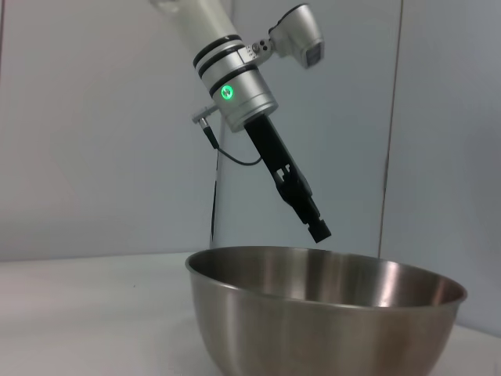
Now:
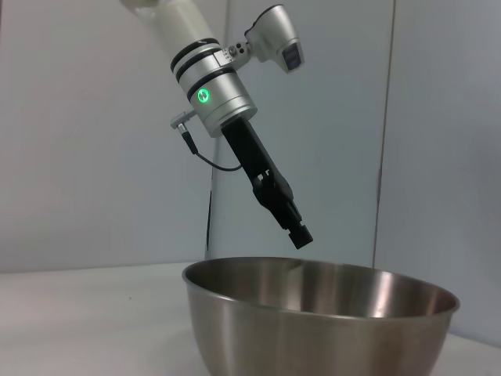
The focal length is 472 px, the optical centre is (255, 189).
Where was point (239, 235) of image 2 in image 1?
[244, 225]
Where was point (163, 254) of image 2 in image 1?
[167, 243]
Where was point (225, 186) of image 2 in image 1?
[231, 177]
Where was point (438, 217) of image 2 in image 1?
[445, 208]
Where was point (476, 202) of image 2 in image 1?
[483, 193]
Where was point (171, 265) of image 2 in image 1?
[175, 254]
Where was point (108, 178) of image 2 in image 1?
[112, 167]
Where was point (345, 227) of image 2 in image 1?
[350, 218]
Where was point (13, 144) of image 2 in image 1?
[18, 132]
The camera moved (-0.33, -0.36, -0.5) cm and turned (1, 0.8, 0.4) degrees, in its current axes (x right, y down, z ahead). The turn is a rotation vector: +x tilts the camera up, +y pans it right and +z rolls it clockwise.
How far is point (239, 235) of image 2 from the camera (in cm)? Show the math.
In image 1: (244, 225)
Lens distortion: small
Without the rotation = (244, 225) rotated by (-1, -0.8, -0.4) degrees = (238, 233)
Parallax in y = 233 - 235 = -2 px, too small to triangulate
Estimated depth ≈ 86.0 cm
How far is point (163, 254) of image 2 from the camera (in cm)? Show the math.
In image 1: (167, 243)
Lens distortion: small
Without the rotation = (167, 243) rotated by (-1, -0.8, -0.4) degrees = (160, 252)
Parallax in x = 160 - 163 = -3 px, too small to triangulate
Estimated depth ≈ 84.4 cm
